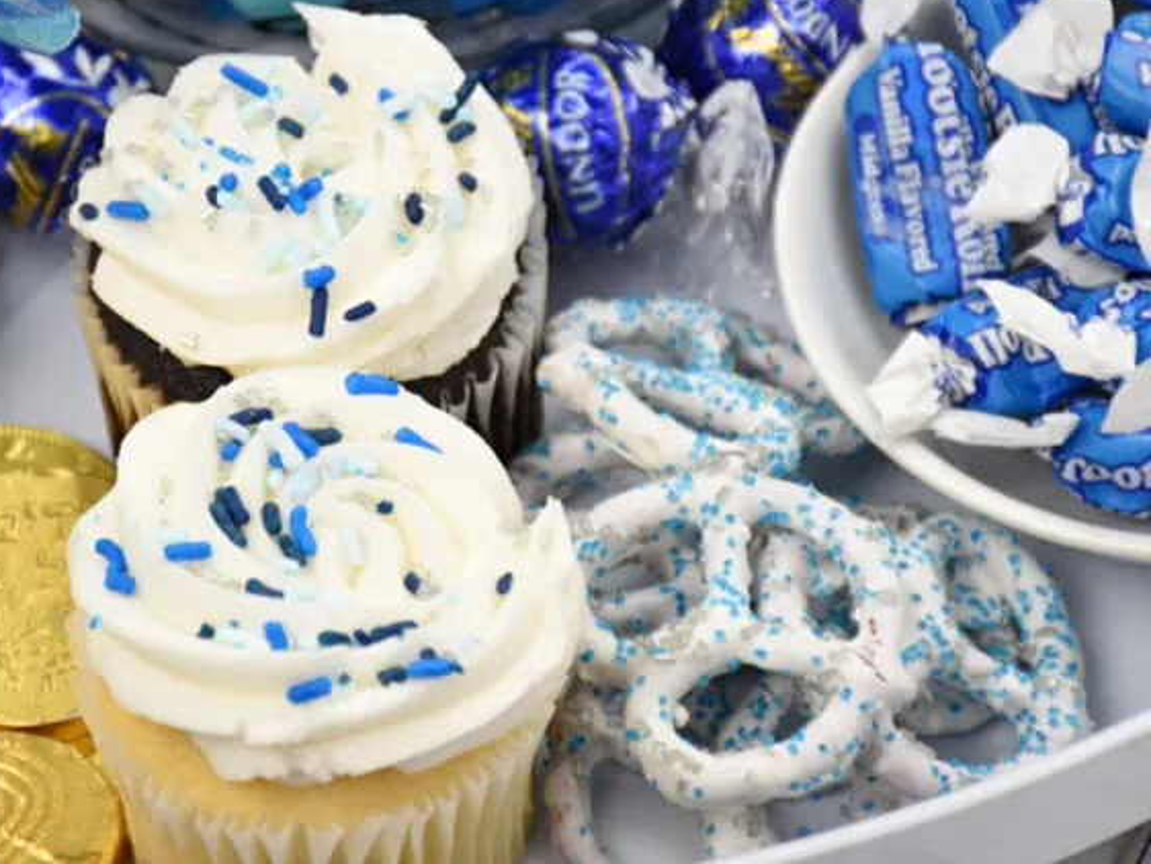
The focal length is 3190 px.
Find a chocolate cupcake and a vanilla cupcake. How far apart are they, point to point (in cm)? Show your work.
Chocolate cupcake: at (318, 230), depth ≈ 44.0 cm
Vanilla cupcake: at (320, 631), depth ≈ 39.6 cm
Difference in the image plane ≈ 5.1 cm
Depth difference = 44.0 − 39.6 = 4.4 cm
Total distance = √(difference in the image plane² + depth difference²) = √(5.1² + 4.4²) = 6.7 cm
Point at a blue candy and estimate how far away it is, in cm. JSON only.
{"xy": [920, 179], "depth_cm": 46.4}
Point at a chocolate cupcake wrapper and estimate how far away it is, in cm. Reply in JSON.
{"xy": [453, 392], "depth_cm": 44.9}
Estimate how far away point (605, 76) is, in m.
0.466
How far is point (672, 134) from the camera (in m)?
0.466
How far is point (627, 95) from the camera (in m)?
0.464
